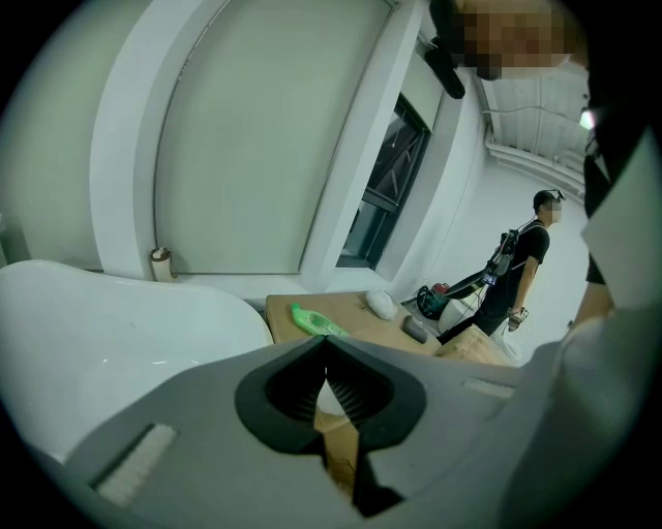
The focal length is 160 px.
Find the depth of the point at (357,222). -> 164.7 cm
depth of the point at (349,168) -> 65.9 cm
Camera-to-point at (319,129) range? -> 62.0 cm
How far back from the lens is the point at (440,294)? -> 196.7 cm
What is the depth value of the point at (300,238)? -> 88.6 cm
please estimate depth for the point at (201,203) -> 53.3 cm
What's the depth of the point at (310,312) in this frame? -> 54.2 cm
Taking depth into account, what's the distance between the point at (349,168) and the point at (357,222)? -> 101.0 cm
